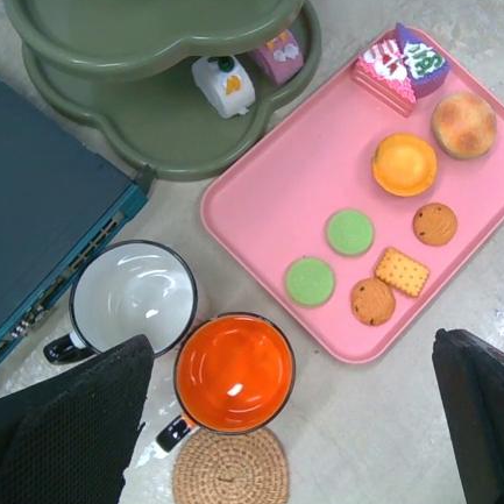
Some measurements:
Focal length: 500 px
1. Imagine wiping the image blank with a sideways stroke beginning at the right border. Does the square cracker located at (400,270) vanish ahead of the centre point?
yes
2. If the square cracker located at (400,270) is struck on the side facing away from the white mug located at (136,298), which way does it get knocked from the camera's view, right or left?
left
